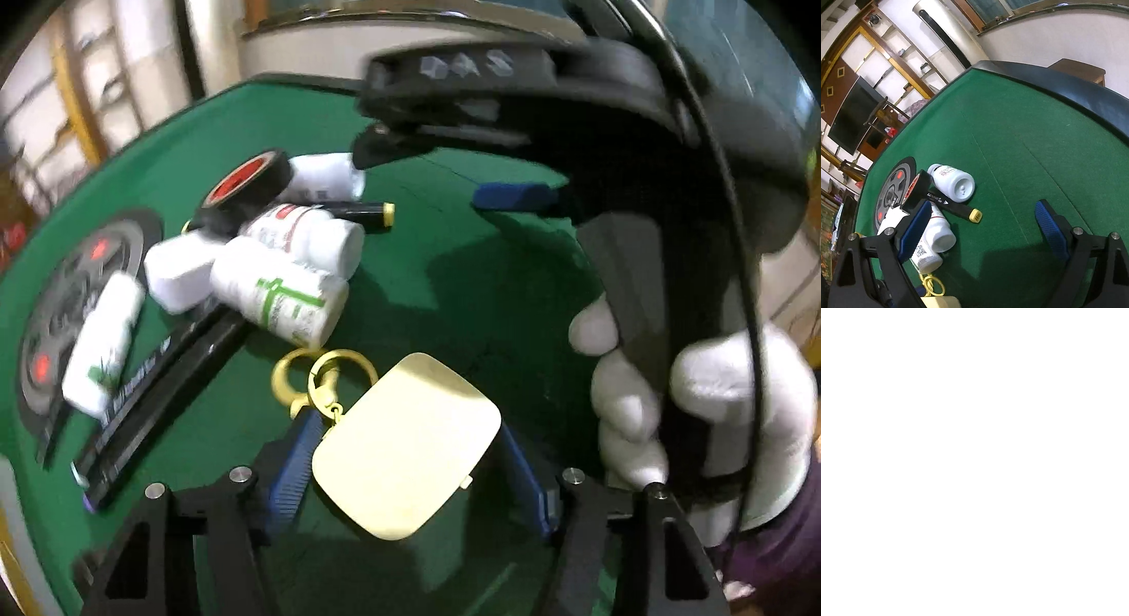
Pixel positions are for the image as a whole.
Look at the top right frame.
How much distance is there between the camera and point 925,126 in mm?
429

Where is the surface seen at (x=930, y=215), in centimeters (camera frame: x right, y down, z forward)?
(-3.7, 5.0, 10.8)

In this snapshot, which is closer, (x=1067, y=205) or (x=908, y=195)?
(x=1067, y=205)

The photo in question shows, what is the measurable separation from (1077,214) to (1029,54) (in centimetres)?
143.1

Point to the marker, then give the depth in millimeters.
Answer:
(956, 208), 147 millimeters

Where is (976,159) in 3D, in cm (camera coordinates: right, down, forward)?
(0.2, 0.7, 19.9)

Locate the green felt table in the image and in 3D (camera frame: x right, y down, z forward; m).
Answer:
(1044, 142), at (0.076, -0.013, 0.149)

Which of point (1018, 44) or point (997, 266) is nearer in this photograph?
point (997, 266)

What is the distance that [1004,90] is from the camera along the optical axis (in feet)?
0.88

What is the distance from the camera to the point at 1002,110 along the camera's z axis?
232 mm

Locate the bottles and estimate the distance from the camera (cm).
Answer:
(939, 235), 12.4 cm

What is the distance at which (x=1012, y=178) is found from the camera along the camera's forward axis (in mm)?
148

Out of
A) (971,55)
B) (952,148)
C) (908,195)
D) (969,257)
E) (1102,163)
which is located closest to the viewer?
(1102,163)

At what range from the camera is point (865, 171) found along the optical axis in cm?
128.9

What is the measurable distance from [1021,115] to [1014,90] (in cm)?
8.1

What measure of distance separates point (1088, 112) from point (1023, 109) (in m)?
0.10

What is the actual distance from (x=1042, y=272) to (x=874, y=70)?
2.50 metres

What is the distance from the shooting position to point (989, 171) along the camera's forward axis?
0.17 meters

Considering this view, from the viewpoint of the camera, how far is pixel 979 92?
33.6cm

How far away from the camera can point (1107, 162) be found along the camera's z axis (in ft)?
0.30

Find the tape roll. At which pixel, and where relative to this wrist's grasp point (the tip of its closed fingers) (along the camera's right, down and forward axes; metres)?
(918, 189), offset (-0.074, -0.001, 0.027)
